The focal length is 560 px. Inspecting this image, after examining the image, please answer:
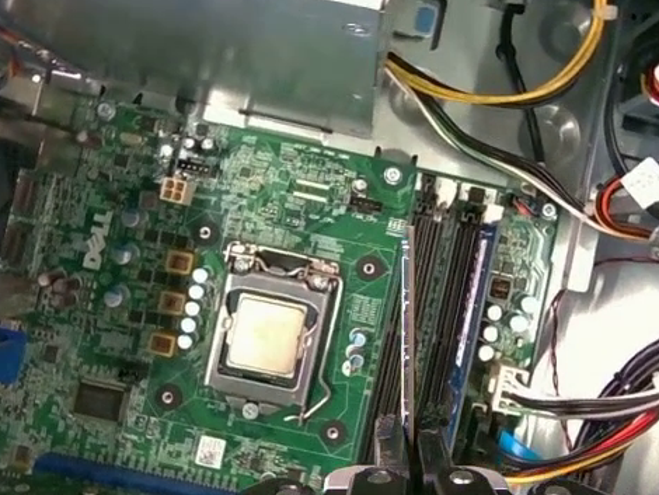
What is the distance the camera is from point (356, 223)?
0.25 m

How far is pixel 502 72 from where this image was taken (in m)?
0.26

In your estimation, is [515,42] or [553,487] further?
[515,42]

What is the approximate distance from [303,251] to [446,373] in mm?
83

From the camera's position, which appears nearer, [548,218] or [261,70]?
[261,70]

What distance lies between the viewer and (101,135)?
0.26 m

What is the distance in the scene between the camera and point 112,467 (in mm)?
255

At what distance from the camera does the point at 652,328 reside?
0.26 m

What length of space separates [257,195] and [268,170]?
0.041 feet

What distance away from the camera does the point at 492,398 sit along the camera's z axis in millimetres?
229

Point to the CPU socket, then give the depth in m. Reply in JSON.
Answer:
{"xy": [265, 341], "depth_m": 0.248}

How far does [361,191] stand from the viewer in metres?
0.25

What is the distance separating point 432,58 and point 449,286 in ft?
0.36

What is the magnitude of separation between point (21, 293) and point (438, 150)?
0.19m

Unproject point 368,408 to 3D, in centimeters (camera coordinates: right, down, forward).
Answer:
(1.8, 7.2, 25.0)

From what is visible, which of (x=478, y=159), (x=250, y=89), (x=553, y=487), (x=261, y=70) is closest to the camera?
(x=553, y=487)

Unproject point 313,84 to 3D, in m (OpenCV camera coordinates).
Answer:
(-0.005, -0.053, 0.181)

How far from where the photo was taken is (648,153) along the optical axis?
0.25 metres
